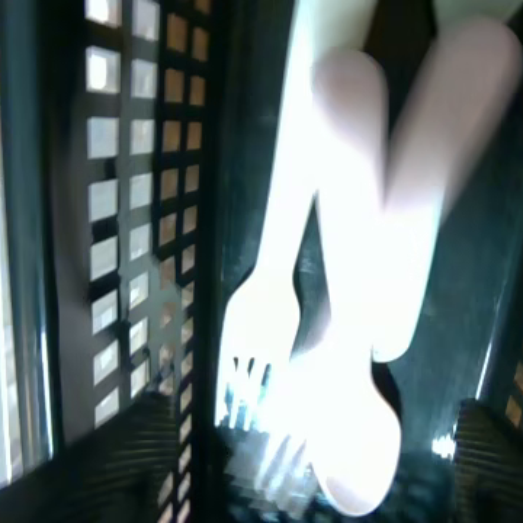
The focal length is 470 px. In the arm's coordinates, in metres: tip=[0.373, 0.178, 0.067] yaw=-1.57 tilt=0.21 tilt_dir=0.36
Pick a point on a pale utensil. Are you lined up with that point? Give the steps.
Pale utensil: at (339, 28)
Going straight down, the gripper lands at: (328, 310)
Gap right in the image ≈ 0.003 m
Gap up in the image ≈ 0.091 m
Image right, in the arm's axes = (cos(yaw), sin(yaw)) = (cos(-1.57), sin(-1.57)) = (0.001, -1.000)
Image up, in the arm's axes = (-sin(yaw), cos(yaw)) = (1.000, 0.001)
Move = gap right × image right + gap up × image up = 0.003 × (0.001, -1.000) + 0.091 × (1.000, 0.001) = (0.091, -0.003) m
Goal = tip + move = (0.373, 0.178) + (0.091, -0.003) = (0.464, 0.175) m
Distance to move = √(0.091² + (-0.003)²) = 0.091 m
Lined up (within 0.02 m)? 0.091 ≥ 0.02, so no
